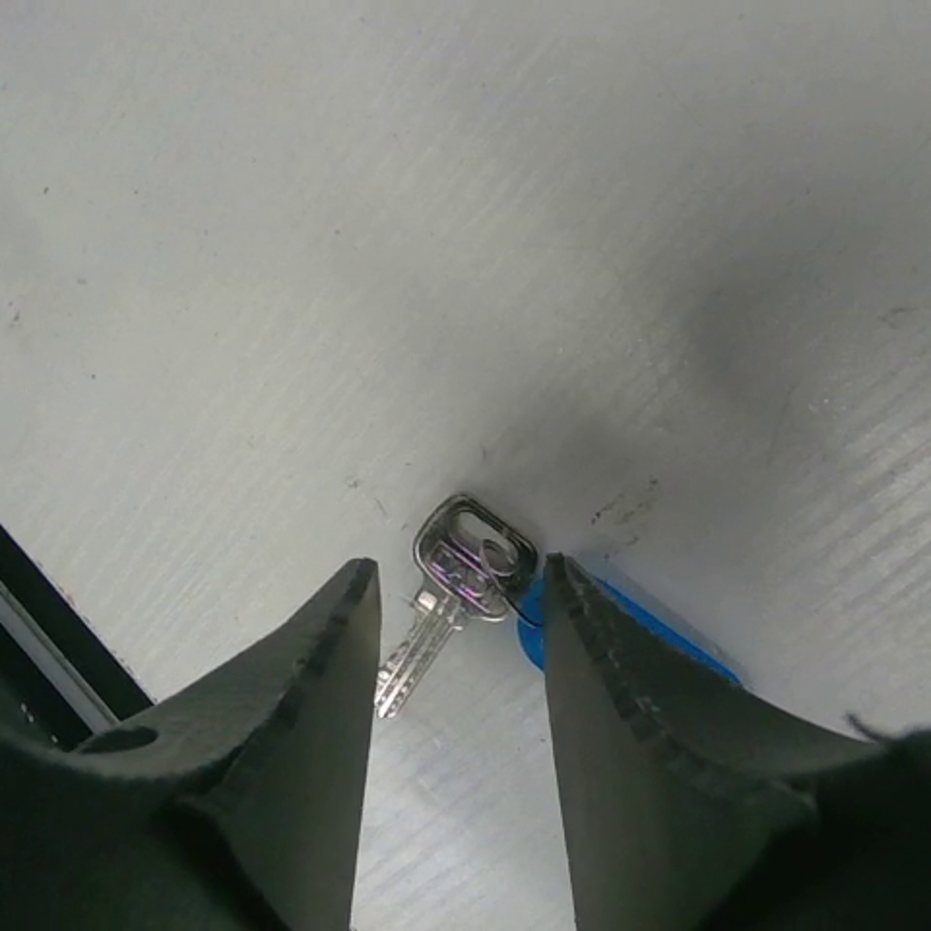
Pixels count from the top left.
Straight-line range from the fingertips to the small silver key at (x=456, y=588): 0.026 m.
